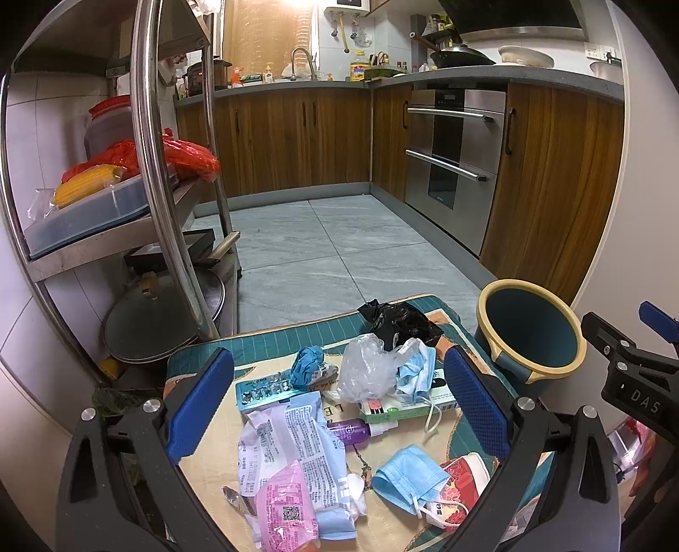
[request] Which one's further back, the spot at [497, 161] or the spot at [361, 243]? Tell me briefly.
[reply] I think the spot at [361, 243].
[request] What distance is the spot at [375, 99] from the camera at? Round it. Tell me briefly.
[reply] 52 inches or so.
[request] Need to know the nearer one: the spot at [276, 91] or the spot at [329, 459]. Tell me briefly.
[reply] It's the spot at [329, 459].
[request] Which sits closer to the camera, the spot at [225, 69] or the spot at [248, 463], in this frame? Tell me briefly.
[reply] It looks like the spot at [248, 463] is nearer.
